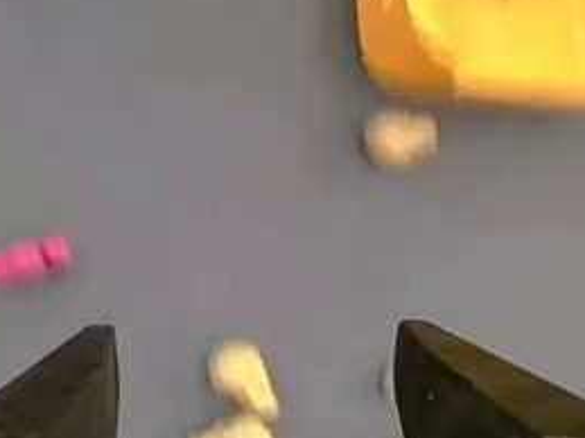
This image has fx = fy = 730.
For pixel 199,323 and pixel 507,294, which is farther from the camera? Pixel 507,294, I'd say.
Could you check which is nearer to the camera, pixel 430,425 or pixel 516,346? Pixel 430,425 is closer.
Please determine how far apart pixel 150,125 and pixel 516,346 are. roughly 20.1 centimetres
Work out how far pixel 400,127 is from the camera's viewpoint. Pixel 400,127 sits about 33.9 centimetres away.
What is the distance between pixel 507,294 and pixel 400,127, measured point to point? roughly 9.8 centimetres
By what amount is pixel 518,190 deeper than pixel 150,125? Depth difference is 6.8 centimetres.
